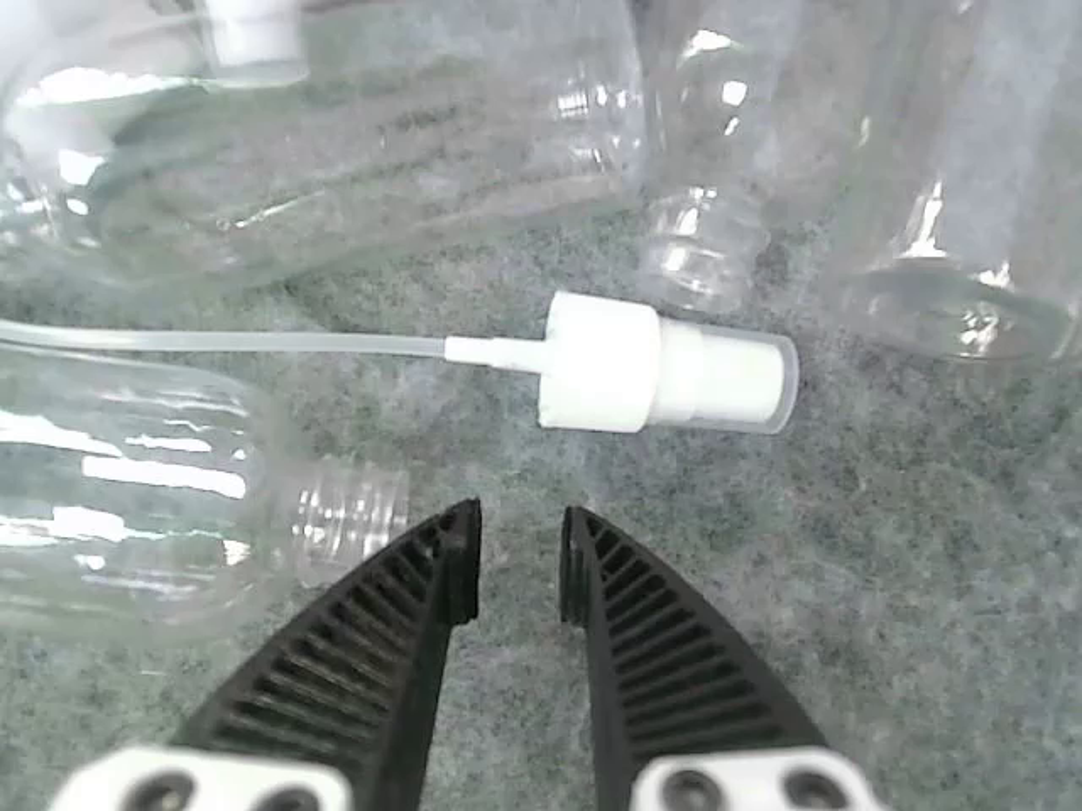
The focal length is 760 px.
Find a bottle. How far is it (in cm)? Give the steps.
Position in the image: (163, 497)
Endpoints: (203, 372), (203, 632)
Apparent size = 632 - 372 = 260 px
True size ≈ 4.6 cm
Distance = focal length · true size / apparent size = 760 · 4.6 / 260 = 13.4 cm
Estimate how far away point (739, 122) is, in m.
0.15
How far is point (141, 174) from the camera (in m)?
0.14
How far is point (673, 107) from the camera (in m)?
0.15
